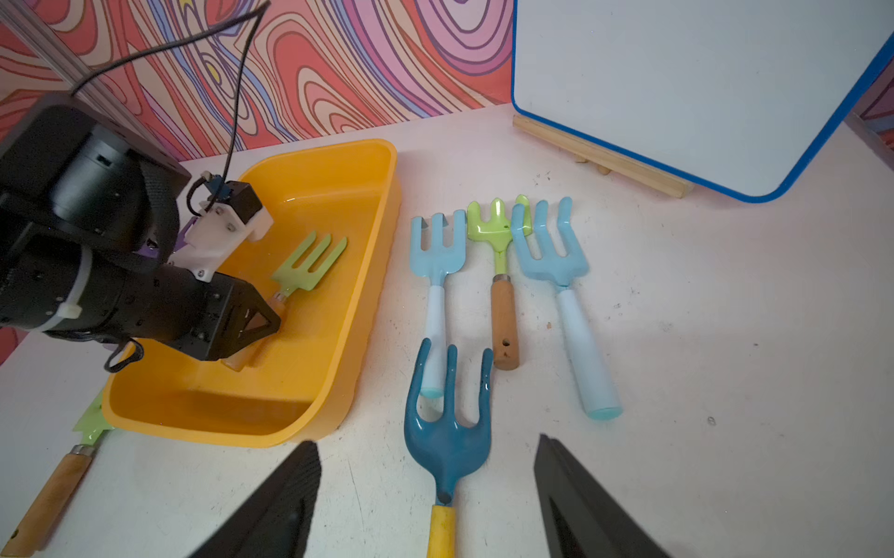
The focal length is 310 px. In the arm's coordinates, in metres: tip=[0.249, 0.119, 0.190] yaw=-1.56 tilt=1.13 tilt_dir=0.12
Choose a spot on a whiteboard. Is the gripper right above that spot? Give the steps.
Whiteboard: at (715, 88)
Where the gripper would land: (488, 503)
Gap right in the image ~ 0.216 m
Gap up in the image ~ 0.245 m
Image right, in the arm's axes = (cos(yaw), sin(yaw)) = (cos(-1.56), sin(-1.56)) = (0.011, -1.000)
Image up, in the arm's axes = (-sin(yaw), cos(yaw)) = (1.000, 0.011)
Move = gap right * image right + gap up * image up = 0.216 * (0.011, -1.000) + 0.245 * (1.000, 0.011) = (0.247, -0.213) m
New position = tip + move = (0.249, 0.119) + (0.247, -0.213) = (0.496, -0.094) m
Length of the move = sqrt(0.247**2 + (-0.213)**2) = 0.326 m
Lined up (within 0.02 m)? 0.326 >= 0.02, so no
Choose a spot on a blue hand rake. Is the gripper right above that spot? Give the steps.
Blue hand rake: at (554, 268)
Where the gripper would land: (488, 503)
Gap right in the image ~ 0.087 m
Gap up in the image ~ 0.182 m
Image right, in the arm's axes = (cos(yaw), sin(yaw)) = (cos(-1.56), sin(-1.56)) = (0.011, -1.000)
Image up, in the arm's axes = (-sin(yaw), cos(yaw)) = (1.000, 0.011)
Move = gap right * image right + gap up * image up = 0.087 * (0.011, -1.000) + 0.182 * (1.000, 0.011) = (0.183, -0.085) m
New position = tip + move = (0.249, 0.119) + (0.183, -0.085) = (0.432, 0.034) m
Length of the move = sqrt(0.183**2 + (-0.085)**2) = 0.202 m
Lined up (within 0.02 m)? 0.202 >= 0.02, so no
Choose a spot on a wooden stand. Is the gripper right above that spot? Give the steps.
Wooden stand: at (610, 161)
Where the gripper would land: (488, 503)
Gap right in the image ~ 0.166 m
Gap up in the image ~ 0.285 m
Image right, in the arm's axes = (cos(yaw), sin(yaw)) = (cos(-1.56), sin(-1.56)) = (0.011, -1.000)
Image up, in the arm's axes = (-sin(yaw), cos(yaw)) = (1.000, 0.011)
Move = gap right * image right + gap up * image up = 0.166 * (0.011, -1.000) + 0.285 * (1.000, 0.011) = (0.287, -0.163) m
New position = tip + move = (0.249, 0.119) + (0.287, -0.163) = (0.536, -0.044) m
Length of the move = sqrt(0.287**2 + (-0.163)**2) = 0.330 m
Lined up (within 0.02 m)? 0.330 >= 0.02, so no
